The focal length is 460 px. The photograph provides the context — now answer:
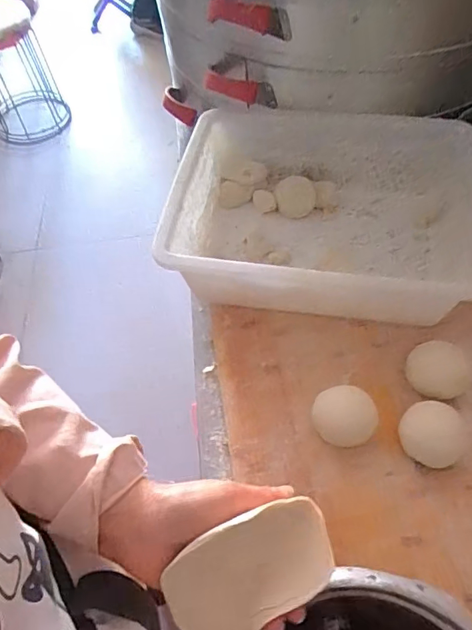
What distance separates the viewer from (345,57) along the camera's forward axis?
2.186ft

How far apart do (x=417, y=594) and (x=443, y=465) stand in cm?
21.1

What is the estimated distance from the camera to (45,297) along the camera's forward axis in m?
2.08

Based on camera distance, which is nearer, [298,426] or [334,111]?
[298,426]

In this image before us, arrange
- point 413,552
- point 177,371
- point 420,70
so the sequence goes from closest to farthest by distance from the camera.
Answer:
point 413,552, point 420,70, point 177,371

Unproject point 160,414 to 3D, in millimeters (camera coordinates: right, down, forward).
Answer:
(-346, 461, 2125)

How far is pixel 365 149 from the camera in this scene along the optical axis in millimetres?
740

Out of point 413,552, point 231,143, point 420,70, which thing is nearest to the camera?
point 413,552

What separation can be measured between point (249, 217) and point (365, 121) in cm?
23.1

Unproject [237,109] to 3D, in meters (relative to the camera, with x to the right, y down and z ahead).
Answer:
(0.002, -0.325, 0.750)

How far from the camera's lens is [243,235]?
765mm

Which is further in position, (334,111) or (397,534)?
(334,111)

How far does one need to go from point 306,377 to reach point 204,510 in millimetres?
332

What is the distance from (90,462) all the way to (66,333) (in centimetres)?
192.7

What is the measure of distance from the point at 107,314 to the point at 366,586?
1.93 m

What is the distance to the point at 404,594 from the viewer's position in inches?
13.59

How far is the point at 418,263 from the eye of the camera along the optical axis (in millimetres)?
704

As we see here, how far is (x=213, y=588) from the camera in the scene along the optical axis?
32.0cm

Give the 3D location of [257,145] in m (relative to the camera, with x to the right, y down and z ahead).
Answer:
(0.036, -0.274, 0.768)

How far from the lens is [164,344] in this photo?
215.5 centimetres

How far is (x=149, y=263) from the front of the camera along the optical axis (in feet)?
6.90

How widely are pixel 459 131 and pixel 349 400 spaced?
43.8 cm

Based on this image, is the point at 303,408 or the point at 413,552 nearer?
the point at 413,552
